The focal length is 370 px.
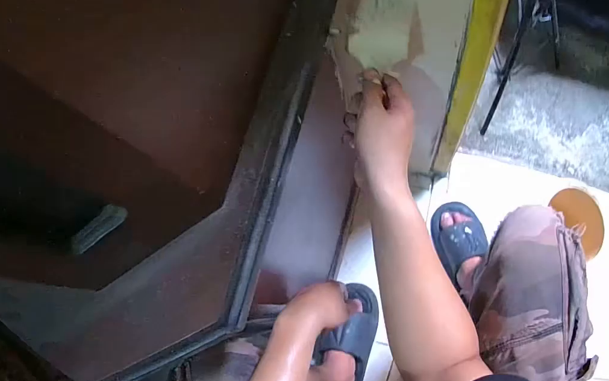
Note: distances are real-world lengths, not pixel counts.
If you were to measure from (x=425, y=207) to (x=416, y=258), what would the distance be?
0.602m

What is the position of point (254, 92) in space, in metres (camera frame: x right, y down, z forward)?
(-0.041, -0.082, 0.300)

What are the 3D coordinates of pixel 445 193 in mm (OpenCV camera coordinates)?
(366, 4, 912)

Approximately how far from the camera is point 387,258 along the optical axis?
366mm

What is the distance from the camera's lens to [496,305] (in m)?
0.363

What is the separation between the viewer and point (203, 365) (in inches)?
16.03

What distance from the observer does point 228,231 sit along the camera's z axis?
27.3cm

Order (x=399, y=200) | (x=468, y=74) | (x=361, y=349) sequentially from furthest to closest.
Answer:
(x=361, y=349), (x=468, y=74), (x=399, y=200)

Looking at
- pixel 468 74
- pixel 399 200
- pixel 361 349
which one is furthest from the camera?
pixel 361 349

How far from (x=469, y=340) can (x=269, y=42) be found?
0.363 metres

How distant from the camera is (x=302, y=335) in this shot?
395mm

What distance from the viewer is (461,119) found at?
24.42 inches

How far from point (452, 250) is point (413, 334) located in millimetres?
492

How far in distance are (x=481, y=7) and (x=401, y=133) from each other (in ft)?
0.621

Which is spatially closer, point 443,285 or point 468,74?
point 443,285

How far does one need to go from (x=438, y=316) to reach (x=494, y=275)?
89 mm

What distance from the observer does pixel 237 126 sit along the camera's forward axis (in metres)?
0.292

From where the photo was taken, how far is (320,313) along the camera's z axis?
42.1 cm

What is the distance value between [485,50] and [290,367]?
0.459 metres

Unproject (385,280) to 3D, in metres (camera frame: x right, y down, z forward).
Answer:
(0.086, 0.092, 0.374)

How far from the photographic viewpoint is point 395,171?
13.84 inches

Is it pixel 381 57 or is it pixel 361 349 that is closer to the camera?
pixel 381 57
